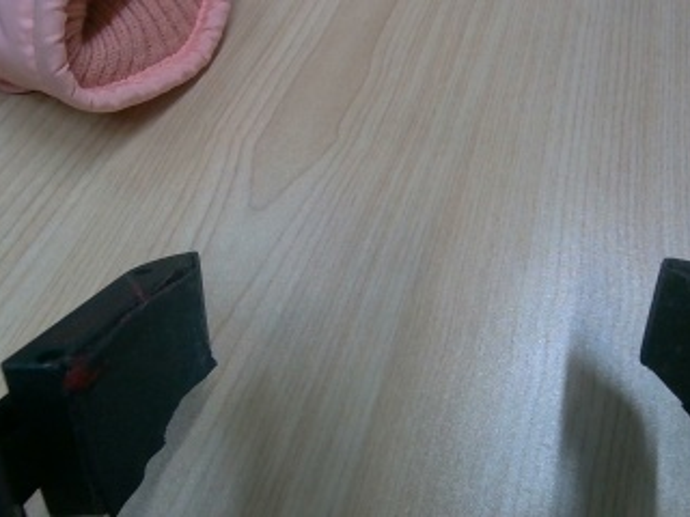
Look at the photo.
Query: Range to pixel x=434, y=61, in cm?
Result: Estimated at 15.7 centimetres.
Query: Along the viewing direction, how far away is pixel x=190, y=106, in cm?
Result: Roughly 15.5 centimetres.
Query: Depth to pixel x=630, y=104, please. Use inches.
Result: I'd estimate 5.5 inches.
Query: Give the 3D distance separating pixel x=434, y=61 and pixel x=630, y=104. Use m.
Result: roughly 0.065 metres
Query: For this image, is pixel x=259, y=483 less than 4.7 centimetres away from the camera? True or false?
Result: false
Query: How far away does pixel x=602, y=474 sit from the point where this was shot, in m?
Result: Roughly 0.091 metres from the viewpoint.
